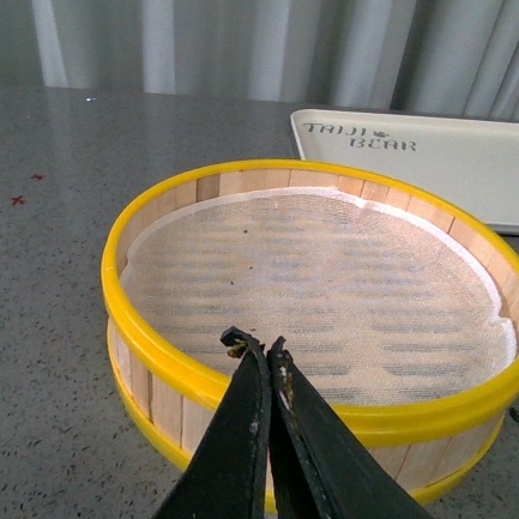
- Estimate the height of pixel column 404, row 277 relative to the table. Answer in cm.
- 3.1 cm
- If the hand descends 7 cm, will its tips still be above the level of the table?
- yes
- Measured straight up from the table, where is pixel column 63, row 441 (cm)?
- 0.0 cm
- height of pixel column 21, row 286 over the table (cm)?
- 0.0 cm
